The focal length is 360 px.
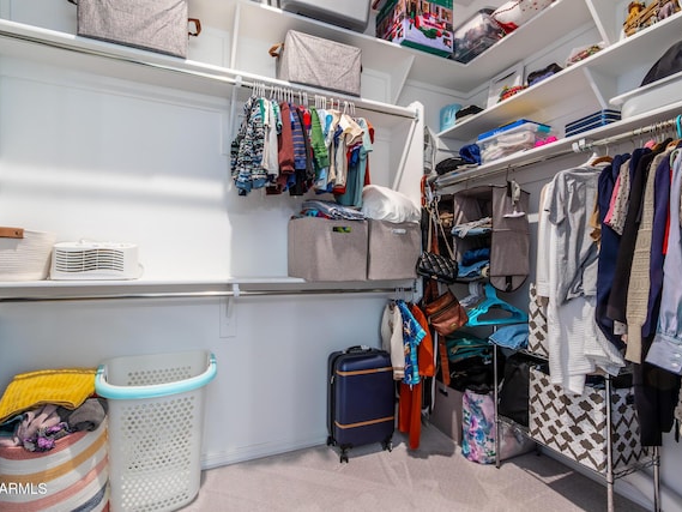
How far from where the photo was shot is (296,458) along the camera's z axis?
6.72ft

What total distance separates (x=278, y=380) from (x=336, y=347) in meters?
0.40

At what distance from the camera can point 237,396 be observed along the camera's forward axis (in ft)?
6.71

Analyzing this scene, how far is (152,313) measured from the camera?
188cm

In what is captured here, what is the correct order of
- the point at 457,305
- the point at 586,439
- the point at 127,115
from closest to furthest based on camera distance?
the point at 586,439 → the point at 127,115 → the point at 457,305

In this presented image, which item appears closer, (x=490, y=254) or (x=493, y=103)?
(x=490, y=254)

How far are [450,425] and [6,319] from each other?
241 centimetres

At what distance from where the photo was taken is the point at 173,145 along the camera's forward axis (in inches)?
76.2

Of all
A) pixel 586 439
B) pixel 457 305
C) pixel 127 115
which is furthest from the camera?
pixel 457 305

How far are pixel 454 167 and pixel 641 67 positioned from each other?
3.24 ft

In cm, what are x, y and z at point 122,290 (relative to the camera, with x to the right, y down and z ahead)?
(-111, 18, 185)

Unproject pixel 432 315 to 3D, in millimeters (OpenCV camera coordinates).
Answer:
(555, 365, 2192)

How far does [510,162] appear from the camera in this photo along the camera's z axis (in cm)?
201

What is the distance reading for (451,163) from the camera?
7.76 ft

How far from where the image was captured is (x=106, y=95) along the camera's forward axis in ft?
5.91

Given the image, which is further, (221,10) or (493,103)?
(493,103)

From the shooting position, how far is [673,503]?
1.56 m

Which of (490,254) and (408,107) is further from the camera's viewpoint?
(408,107)

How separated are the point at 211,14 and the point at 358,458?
255 centimetres

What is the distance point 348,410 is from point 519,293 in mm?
1289

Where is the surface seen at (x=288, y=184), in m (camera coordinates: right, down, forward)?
(-0.26, -0.35, 1.78)

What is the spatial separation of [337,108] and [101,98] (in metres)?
1.18

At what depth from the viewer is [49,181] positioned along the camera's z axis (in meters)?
1.72
